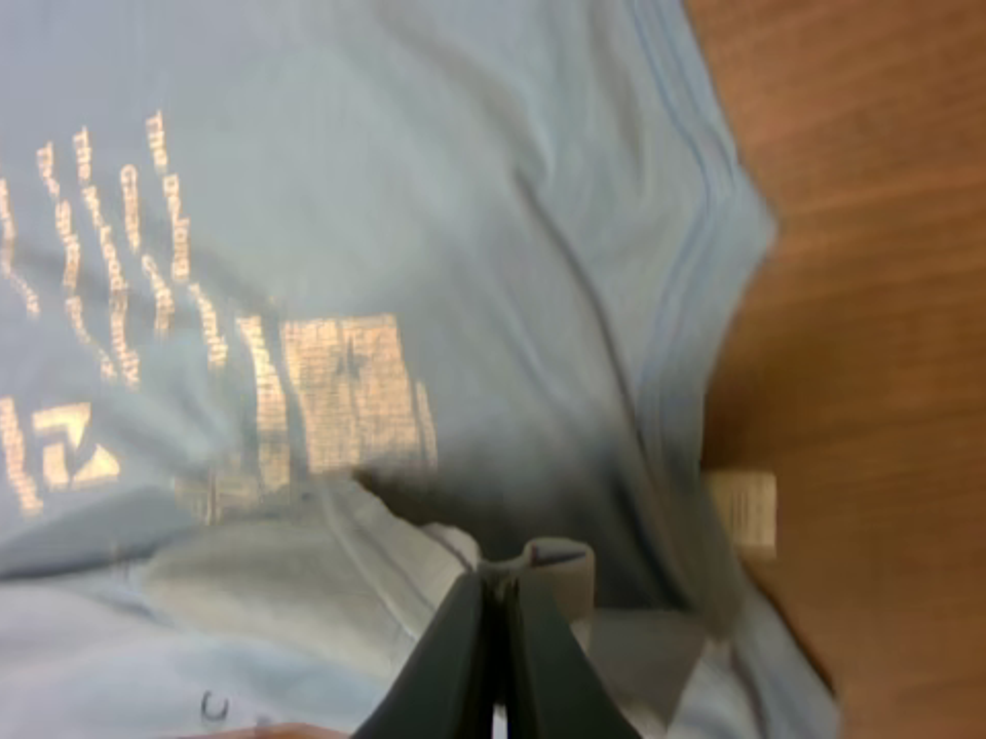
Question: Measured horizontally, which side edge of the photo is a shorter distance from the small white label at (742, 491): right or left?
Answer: right

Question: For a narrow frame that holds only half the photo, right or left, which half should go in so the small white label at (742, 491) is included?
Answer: right

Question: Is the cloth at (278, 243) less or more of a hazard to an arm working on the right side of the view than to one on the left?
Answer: less

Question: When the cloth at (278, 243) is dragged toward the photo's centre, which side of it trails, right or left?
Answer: left

